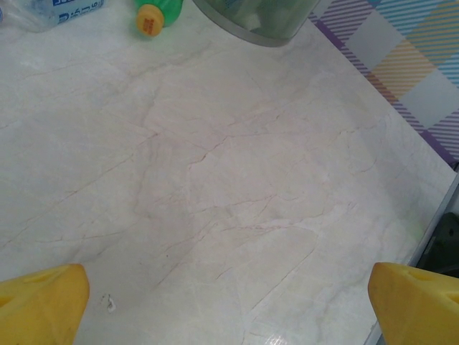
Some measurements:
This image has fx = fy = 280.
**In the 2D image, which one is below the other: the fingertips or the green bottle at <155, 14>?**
The fingertips.

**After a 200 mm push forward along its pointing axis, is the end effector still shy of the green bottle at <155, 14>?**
Yes.

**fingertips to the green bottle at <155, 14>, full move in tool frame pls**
Left by 7.9 cm, then up by 9.5 cm, then forward by 29.3 cm.

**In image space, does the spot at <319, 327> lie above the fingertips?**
No.

